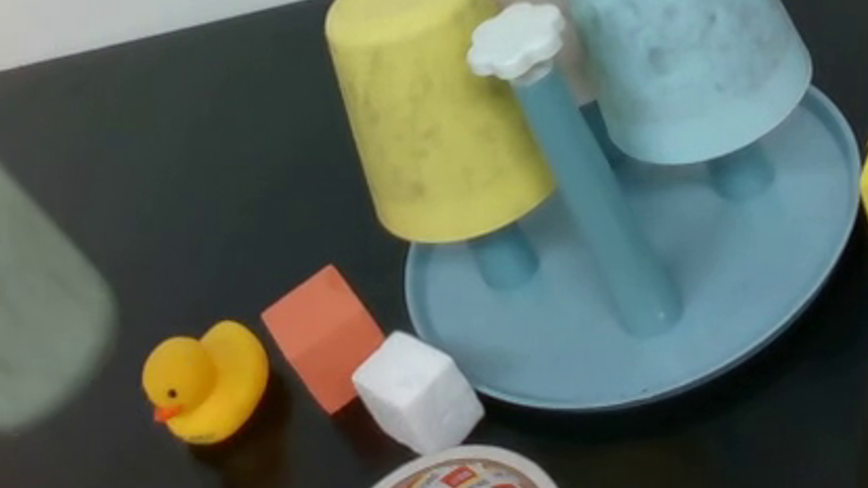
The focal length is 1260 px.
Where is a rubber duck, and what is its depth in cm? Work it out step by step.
Location: (206, 386)
Endpoints: (153, 404), (266, 367)
Span in pixels = sqrt((266 - 153)^2 + (404 - 367)^2) = 119 px
Real span ≈ 4.4 cm
Depth = focal length * real span / span in pixels = 1260 * 4.4 / 119 = 46.6 cm
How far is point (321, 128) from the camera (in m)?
0.619
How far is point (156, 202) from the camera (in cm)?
63.0
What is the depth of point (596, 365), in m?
0.418
